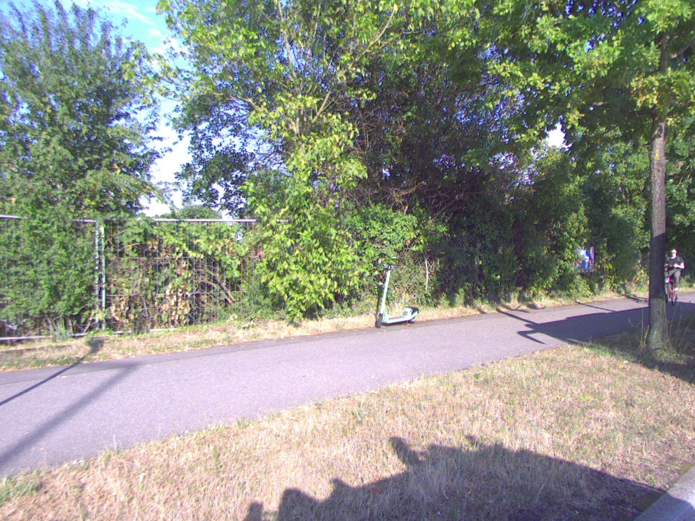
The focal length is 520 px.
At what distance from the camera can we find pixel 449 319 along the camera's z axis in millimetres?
10691

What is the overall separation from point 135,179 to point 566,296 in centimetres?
1289

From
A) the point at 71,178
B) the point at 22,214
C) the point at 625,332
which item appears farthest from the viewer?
the point at 625,332

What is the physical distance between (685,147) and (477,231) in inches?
212

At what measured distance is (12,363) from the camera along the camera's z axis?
6017 mm

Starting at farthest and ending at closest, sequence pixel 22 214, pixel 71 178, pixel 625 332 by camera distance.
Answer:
1. pixel 625 332
2. pixel 71 178
3. pixel 22 214

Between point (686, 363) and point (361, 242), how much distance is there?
5494 mm

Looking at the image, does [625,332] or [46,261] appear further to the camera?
[625,332]

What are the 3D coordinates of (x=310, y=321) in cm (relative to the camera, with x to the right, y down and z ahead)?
(-64, 105, 923)

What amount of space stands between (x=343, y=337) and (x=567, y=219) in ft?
33.4

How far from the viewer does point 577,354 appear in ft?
24.4

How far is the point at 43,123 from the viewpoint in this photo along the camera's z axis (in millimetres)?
7833

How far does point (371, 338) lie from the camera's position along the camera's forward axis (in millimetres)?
8310

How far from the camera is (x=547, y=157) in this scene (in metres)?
13.4

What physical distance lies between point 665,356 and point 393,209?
599 cm

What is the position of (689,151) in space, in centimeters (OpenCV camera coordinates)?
(848, -261, 1266)

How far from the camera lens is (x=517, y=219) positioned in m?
15.0

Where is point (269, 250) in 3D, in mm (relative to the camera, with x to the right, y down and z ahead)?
(-1283, -168, 8698)

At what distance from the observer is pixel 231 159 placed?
11.3 meters

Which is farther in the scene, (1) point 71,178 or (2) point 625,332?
(2) point 625,332

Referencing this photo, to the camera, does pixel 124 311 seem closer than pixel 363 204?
Yes

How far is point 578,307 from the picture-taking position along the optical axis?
14312 mm

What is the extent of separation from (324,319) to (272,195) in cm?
234
